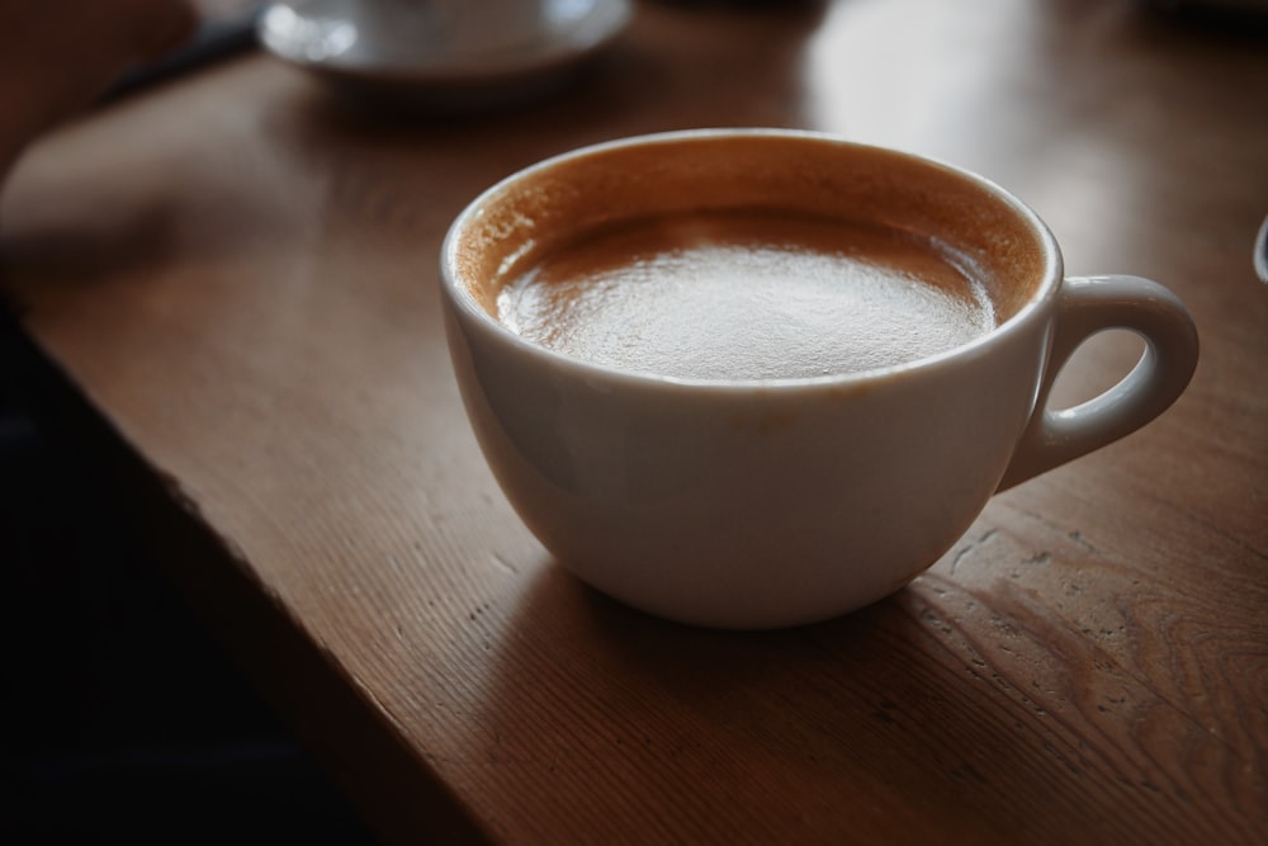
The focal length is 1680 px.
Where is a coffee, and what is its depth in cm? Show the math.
Position in the image: (747, 298)
Edge pixels: (496, 298), (990, 302)
Size in pixels = √((990 − 496)² + (302 − 298)²) = 494 px
Physical size ≈ 8.6 cm
Distance = focal length × physical size / size in pixels = 1680 × 8.6 / 494 = 29.2 cm
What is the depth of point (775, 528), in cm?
24.7
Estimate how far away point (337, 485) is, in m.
0.324
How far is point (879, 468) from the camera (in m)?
0.243
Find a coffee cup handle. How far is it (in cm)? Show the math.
Position in the image: (1124, 396)
Edge pixels: (1002, 490), (1167, 289)
Size in pixels = √((1167 − 1002)² + (490 − 289)²) = 260 px
Physical size ≈ 4.2 cm
Distance = focal length × physical size / size in pixels = 1680 × 4.2 / 260 = 27.1 cm
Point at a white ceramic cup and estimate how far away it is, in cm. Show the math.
Position in the image: (807, 439)
Edge pixels: (467, 398), (1192, 368)
Size in pixels = √((1192 − 467)² + (398 − 368)²) = 726 px
Physical size ≈ 11.0 cm
Distance = focal length × physical size / size in pixels = 1680 × 11.0 / 726 = 25.5 cm
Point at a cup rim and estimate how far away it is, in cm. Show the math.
Position in the image: (744, 386)
Edge pixels: (440, 264), (1059, 274)
Size in pixels = √((1059 − 440)² + (274 − 264)²) = 619 px
Physical size ≈ 9.3 cm
Distance = focal length × physical size / size in pixels = 1680 × 9.3 / 619 = 25.2 cm
